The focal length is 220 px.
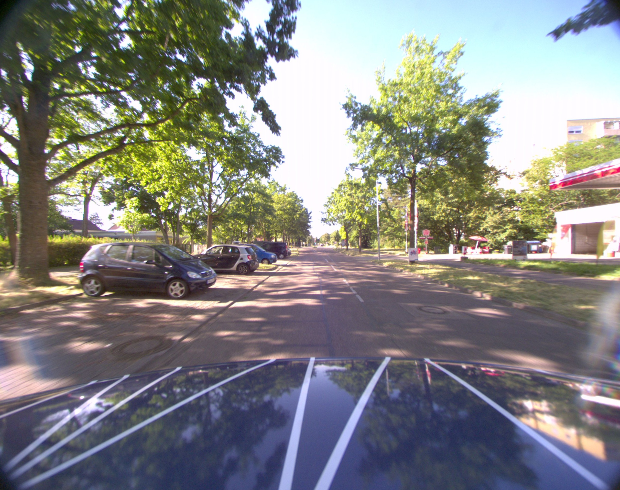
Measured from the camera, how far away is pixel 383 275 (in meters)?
11.6

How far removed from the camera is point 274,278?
11.2 meters

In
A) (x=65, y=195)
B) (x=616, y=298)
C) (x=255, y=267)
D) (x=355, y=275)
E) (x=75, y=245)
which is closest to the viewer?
(x=616, y=298)

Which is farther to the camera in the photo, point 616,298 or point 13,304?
point 616,298

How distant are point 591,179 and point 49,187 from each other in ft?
80.8

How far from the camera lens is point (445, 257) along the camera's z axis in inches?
869

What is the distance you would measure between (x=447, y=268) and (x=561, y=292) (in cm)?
627

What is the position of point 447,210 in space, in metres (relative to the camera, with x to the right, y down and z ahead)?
(17.97, -4.55, 28.85)

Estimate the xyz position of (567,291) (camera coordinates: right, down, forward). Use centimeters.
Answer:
(804, 144, 682)

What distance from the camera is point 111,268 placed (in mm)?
6348

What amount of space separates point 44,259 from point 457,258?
26.0 meters

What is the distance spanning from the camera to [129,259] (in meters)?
6.44

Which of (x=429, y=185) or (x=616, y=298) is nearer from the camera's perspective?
(x=616, y=298)

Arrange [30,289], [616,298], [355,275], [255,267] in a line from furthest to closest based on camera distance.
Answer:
[255,267]
[355,275]
[30,289]
[616,298]

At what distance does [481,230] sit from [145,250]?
112 ft

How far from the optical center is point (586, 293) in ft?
21.7

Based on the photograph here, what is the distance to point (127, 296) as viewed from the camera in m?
7.11

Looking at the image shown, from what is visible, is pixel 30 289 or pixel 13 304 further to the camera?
pixel 30 289

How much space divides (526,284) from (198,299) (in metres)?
11.4

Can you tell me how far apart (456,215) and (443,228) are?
3024 millimetres

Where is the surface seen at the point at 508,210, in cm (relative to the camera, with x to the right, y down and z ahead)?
(2470, -421, 2734)

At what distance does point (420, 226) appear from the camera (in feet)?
106

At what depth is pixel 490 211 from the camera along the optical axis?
2800 centimetres
